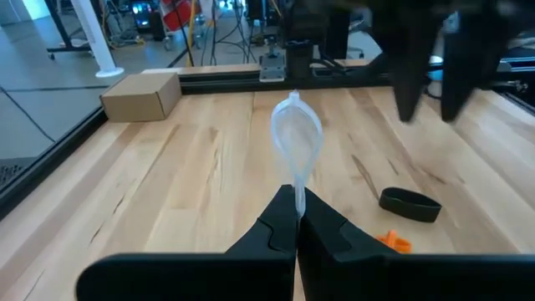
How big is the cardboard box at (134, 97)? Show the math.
Real size ≈ 13.9 cm
Edge pixels: (100, 99), (180, 95)
Size in pixels = sqrt((180 - 100)^2 + (99 - 95)^2) = 80 px
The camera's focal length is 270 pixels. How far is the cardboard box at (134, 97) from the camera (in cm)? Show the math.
Depth = focal length * real size / size in pixels = 270 * 13.9 / 80 = 46.9 cm
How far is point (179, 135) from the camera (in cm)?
43.7
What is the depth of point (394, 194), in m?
0.282
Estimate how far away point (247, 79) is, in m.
0.575
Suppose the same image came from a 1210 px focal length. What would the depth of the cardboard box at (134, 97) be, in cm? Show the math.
Depth = focal length * real size / size in pixels = 1210 * 13.9 / 80 = 210.2 cm
